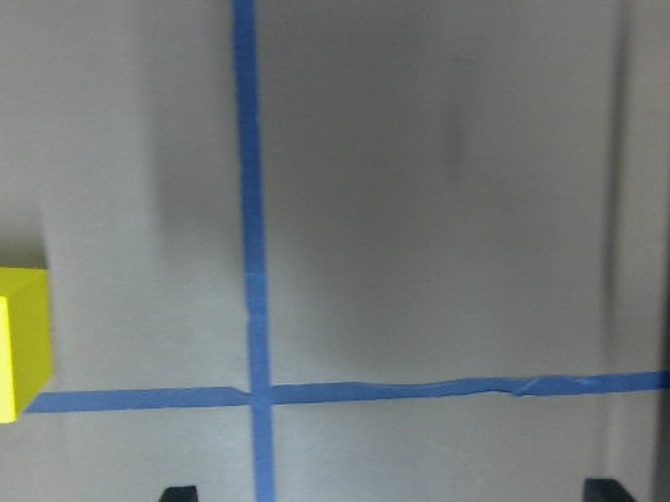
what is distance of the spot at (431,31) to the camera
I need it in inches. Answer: approximately 10.9 inches
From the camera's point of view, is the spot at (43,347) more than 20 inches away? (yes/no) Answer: no
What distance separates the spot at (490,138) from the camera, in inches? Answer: approximately 11.4 inches
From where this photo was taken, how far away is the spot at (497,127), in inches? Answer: approximately 11.3 inches
